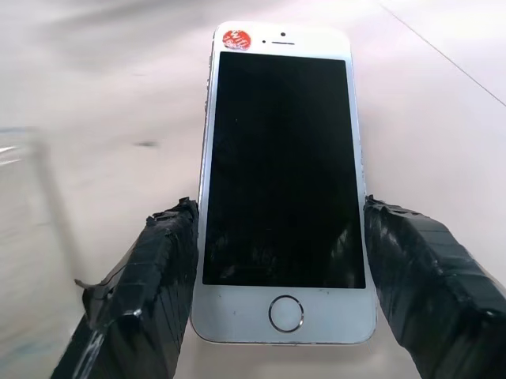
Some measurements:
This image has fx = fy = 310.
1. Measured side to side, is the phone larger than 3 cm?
Yep.
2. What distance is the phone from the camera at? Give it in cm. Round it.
Approximately 11 cm.
